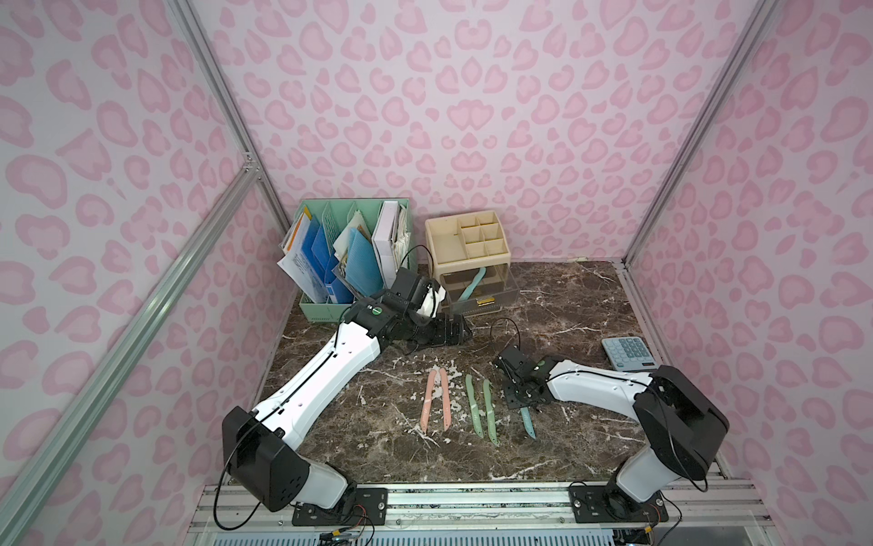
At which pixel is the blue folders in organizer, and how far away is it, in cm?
(320, 261), 99.7 cm
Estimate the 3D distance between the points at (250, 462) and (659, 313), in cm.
117.4
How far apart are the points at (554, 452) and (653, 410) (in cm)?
43.8
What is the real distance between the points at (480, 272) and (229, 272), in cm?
66.2
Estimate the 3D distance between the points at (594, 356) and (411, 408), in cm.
54.5
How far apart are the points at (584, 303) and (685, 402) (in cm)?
63.8
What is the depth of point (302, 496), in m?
0.531
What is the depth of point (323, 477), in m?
0.571
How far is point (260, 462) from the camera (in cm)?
39.7
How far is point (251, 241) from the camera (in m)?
0.981
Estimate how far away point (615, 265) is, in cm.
125.5
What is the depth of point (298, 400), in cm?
44.1
